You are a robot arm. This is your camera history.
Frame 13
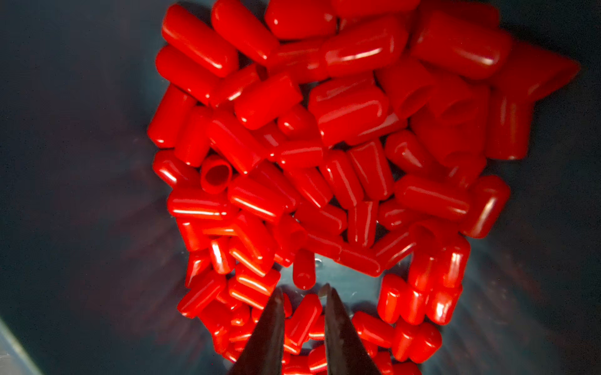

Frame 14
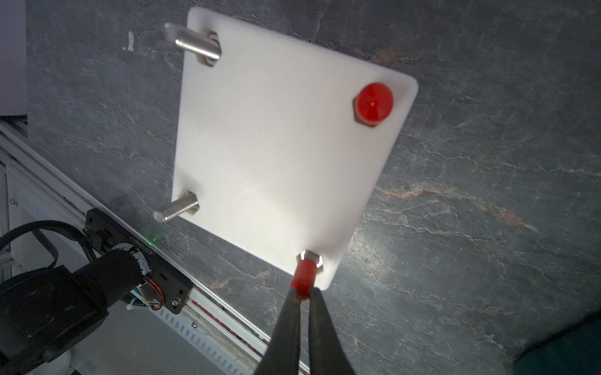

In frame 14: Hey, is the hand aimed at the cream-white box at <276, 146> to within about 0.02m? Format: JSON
{"result": false}

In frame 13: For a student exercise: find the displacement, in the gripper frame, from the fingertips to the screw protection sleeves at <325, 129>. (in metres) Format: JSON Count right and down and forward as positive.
{"right_m": 0.007, "down_m": -0.071, "forward_m": 0.008}

